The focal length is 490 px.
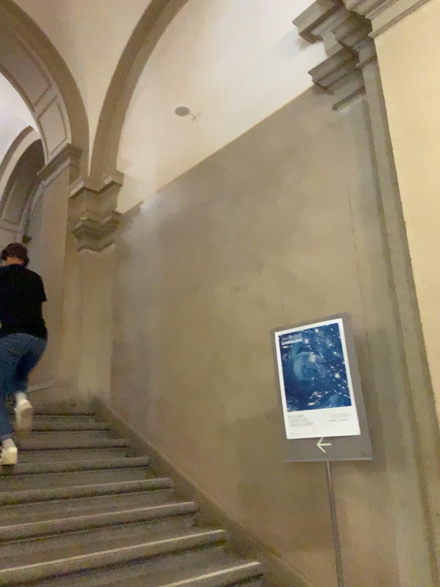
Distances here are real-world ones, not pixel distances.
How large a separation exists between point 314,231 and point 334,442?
54.4 inches

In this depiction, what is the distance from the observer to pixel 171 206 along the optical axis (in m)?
4.59

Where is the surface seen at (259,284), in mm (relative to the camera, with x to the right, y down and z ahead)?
(275, -54, 3529)

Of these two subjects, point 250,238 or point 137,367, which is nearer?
point 250,238

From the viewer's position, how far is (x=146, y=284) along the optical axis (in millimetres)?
4664

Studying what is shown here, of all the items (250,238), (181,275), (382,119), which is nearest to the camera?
(382,119)

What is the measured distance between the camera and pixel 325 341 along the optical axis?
259 cm

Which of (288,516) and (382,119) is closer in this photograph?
(382,119)

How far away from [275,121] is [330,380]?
83.3 inches

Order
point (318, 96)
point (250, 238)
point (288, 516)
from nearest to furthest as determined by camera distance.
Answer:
point (288, 516) < point (318, 96) < point (250, 238)

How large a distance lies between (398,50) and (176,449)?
3.14m

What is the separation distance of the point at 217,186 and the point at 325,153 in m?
1.12

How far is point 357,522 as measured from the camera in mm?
2623

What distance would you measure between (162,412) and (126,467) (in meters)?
0.54

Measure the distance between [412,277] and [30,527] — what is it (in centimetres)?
259

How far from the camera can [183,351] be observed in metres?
4.07

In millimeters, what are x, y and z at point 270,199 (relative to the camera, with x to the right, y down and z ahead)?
(365, -681, 3602)

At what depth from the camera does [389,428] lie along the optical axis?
261cm

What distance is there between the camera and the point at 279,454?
3.07m

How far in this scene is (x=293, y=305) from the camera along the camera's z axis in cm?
327

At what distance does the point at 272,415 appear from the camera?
319 cm

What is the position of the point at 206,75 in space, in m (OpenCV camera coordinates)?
(-0.14, -2.01, 4.54)

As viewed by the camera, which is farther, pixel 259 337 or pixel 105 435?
pixel 105 435
